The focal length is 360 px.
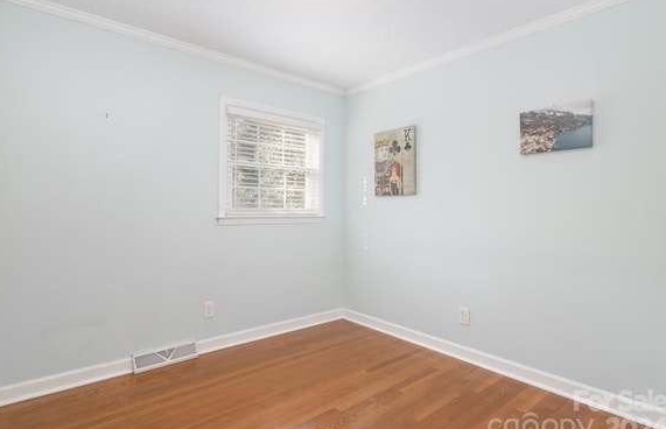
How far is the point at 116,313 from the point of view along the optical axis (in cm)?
246

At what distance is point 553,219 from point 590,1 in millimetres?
1337

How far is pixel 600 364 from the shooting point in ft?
7.23

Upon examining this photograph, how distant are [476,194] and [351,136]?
1.52m

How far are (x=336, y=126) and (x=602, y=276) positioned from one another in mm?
2624

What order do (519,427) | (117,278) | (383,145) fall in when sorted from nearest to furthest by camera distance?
(519,427) < (117,278) < (383,145)

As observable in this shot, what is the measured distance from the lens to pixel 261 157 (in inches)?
129

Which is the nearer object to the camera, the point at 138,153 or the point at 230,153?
the point at 138,153

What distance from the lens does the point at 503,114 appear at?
2.65m

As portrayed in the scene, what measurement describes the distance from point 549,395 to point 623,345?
525mm

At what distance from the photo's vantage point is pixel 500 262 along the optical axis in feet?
8.73

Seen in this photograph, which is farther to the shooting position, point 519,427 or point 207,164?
point 207,164

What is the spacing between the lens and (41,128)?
2.19m

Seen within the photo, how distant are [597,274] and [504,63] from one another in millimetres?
1567

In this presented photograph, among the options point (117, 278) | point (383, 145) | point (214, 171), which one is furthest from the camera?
point (383, 145)

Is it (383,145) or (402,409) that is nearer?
(402,409)

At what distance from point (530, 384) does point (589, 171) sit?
4.71 ft

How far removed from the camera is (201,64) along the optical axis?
2862 millimetres

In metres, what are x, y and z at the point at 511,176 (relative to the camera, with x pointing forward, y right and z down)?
(2.60, 1.27, -0.27)

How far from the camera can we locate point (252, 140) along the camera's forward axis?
320 cm

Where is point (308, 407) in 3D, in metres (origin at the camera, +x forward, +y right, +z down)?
(2.10, -0.15, 1.14)

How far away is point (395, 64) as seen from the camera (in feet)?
10.5

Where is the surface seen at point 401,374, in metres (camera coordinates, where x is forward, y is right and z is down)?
(2.56, 0.49, 1.15)
